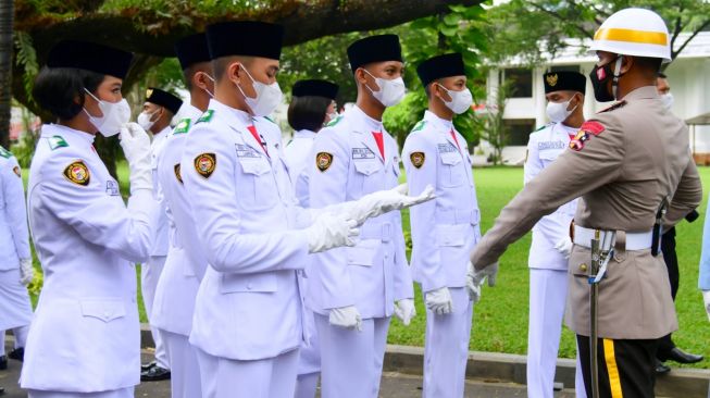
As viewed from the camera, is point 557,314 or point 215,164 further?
point 557,314

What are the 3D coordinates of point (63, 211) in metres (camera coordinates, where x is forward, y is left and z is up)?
(3.49, 1.08, -0.05)

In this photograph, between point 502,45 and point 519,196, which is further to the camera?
point 502,45

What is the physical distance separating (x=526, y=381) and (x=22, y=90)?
31.7 ft

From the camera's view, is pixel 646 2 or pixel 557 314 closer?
pixel 557 314

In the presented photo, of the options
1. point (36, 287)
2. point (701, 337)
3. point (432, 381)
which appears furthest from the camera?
point (36, 287)

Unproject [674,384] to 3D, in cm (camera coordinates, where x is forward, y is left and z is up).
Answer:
(642, -218, -126)

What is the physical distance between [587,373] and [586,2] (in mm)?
11984

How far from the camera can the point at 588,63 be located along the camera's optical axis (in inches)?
1818

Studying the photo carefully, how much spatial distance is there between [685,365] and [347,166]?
10.8 ft

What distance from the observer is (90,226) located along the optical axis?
11.4 ft

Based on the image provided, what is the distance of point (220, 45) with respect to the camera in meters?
3.60

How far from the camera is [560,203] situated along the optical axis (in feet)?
11.5

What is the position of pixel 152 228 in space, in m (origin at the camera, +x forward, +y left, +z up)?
(3.70, 0.80, -0.12)

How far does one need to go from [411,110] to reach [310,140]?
4.90 meters

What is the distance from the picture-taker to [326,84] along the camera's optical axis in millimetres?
7301

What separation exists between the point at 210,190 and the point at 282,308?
1.72 ft

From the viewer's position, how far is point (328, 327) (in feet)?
15.7

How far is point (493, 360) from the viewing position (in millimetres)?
6902

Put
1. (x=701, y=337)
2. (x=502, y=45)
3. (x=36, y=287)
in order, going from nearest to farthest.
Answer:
(x=701, y=337) < (x=36, y=287) < (x=502, y=45)

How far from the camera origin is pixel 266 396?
3.48 meters

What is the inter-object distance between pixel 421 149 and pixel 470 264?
5.91 feet

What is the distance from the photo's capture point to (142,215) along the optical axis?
3672mm
